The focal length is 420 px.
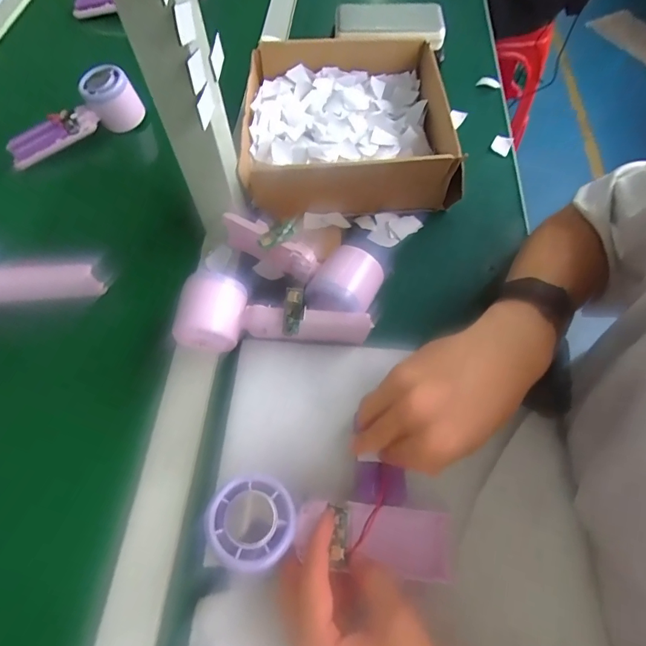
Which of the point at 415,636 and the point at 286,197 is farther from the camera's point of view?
the point at 286,197

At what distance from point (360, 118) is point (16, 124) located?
495mm

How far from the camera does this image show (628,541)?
0.833 feet

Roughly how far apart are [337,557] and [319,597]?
0.101 feet

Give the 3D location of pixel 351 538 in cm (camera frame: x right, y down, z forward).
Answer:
(1.9, 14.7, 29.2)

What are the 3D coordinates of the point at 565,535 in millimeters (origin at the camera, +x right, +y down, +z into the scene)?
(169, 148, 299)

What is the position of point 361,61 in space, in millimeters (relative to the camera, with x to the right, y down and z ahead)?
(46, -319, 508)

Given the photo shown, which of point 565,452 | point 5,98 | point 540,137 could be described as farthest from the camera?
point 540,137

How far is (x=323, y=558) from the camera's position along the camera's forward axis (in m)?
0.266

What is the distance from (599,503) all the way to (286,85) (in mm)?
495

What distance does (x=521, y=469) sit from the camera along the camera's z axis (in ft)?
1.049

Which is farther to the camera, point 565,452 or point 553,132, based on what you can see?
point 553,132

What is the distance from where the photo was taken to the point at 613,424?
0.914ft

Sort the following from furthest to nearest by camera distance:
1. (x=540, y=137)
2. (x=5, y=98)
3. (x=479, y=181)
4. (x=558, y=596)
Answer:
(x=540, y=137) > (x=5, y=98) > (x=479, y=181) > (x=558, y=596)

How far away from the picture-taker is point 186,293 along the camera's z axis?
1.155 feet

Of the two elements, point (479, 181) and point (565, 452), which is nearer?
point (565, 452)

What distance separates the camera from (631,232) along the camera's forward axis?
1.019ft

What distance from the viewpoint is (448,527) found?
0.303m

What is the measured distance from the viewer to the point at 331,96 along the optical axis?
484 mm

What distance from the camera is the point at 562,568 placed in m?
0.291

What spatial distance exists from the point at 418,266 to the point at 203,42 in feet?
0.845

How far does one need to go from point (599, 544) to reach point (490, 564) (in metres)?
0.070

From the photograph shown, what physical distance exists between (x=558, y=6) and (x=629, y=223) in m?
1.237
